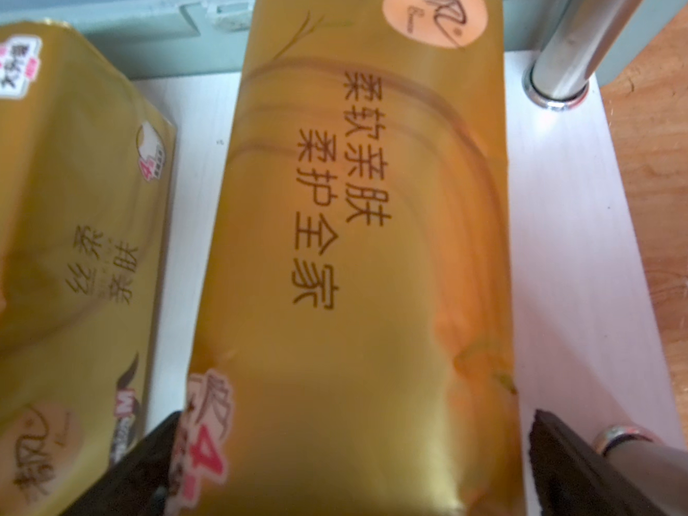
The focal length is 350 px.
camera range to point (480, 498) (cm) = 6.4
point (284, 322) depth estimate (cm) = 7.5
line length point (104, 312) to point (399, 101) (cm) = 12.9
